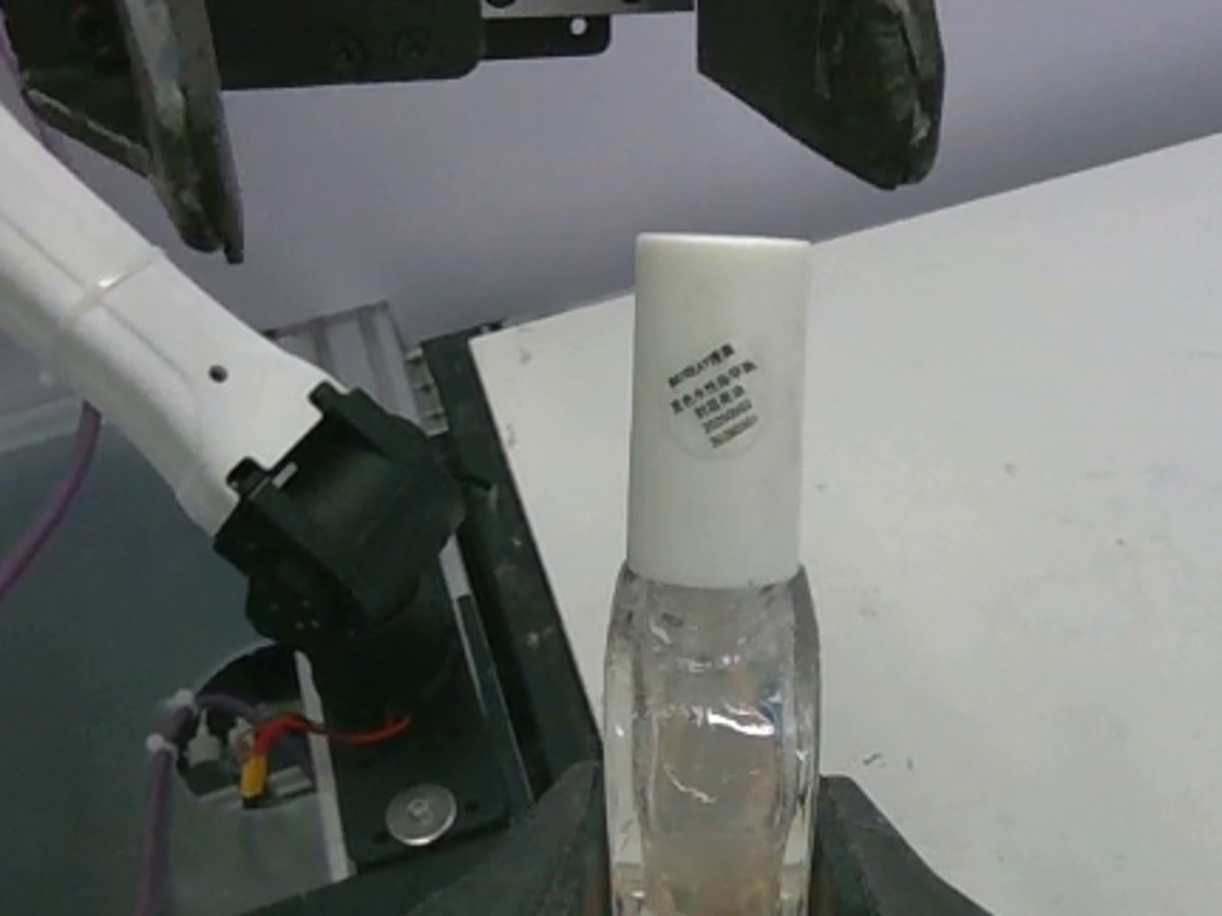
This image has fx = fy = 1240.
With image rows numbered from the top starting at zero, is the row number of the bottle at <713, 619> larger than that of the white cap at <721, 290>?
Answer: yes
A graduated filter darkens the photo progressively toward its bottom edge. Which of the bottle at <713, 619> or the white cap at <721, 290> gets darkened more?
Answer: the bottle
